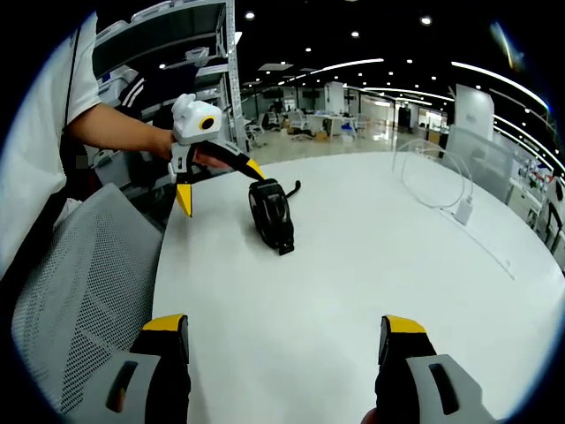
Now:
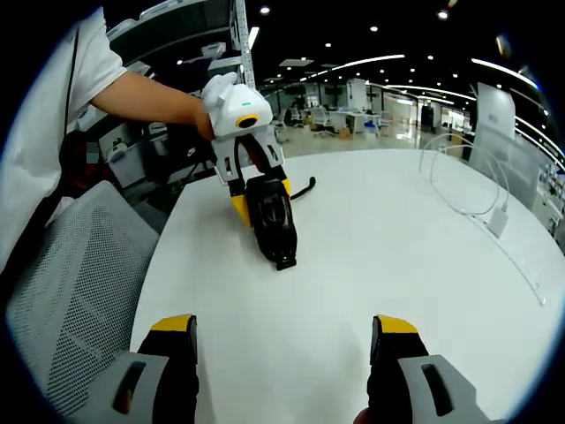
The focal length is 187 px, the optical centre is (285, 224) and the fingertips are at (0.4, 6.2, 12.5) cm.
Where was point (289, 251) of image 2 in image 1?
[287, 239]
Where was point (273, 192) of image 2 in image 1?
[274, 192]
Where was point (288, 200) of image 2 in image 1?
[286, 200]
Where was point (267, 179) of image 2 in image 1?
[268, 183]
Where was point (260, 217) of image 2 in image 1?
[265, 212]
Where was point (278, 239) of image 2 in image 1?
[278, 231]
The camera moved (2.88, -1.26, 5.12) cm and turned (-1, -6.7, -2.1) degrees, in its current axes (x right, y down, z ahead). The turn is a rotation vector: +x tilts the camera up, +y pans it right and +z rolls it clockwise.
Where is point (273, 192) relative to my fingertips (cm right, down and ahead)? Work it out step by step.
Same point in image 1: (274, 192)
Lens distortion: small
With the camera's turn undone = (274, 192) rotated by (1, 6.7, 2.1) degrees = (297, 189)
Parallax in x = 297 − 273 = 24 px
Pixels from centre = 297 − 285 = 12 px
Depth = (focal length × move right − pixels from centre × move ahead) / parallax = (187 × 2.88 − 12 × 5.12) / 24 = (538.56 − 61.44) / 24 = 477.12 / 24 = 19.9 cm
Right of the camera = (x − centre x) × depth / focal length = (273 − 285) × 19.9 / 187 = -1.3 cm
Down from the camera = (y − centre y) × depth / focal length = (192 − 224) × 19.9 / 187 = -3.4 cm
Offset = (right, down, depth) − fingertips = (-1.3, -3.4, 19.9) − (0.4, 6.2, 12.5) = (-1.7, -9.6, 7.4) cm
Is that point where the fingertips would close? no
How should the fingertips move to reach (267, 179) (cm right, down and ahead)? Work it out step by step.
Same point in image 1: (268, 183)
Lens distortion: small
With the camera's turn undone = (268, 183) rotated by (1, 6.7, 2.1) degrees = (291, 180)
Parallax in x = 291 − 267 = 24 px
Pixels from centre = 291 − 285 = 6 px
Depth = (focal length × move right − pixels from centre × move ahead) / parallax = (187 × 2.88 − 6 × 5.12) / 24 = (538.56 − 30.72) / 24 = 507.84 / 24 = 21.2 cm
Right of the camera = (x − centre x) × depth / focal length = (267 − 285) × 21.2 / 187 = -2.0 cm
Down from the camera = (y − centre y) × depth / focal length = (179 − 224) × 21.2 / 187 = -5.1 cm
Offset = (right, down, depth) − fingertips = (-2.0, -5.1, 21.2) − (0.4, 6.2, 12.5) = (-2.4, -11.3, 8.7) cm
Is that point where the fingertips would close? no
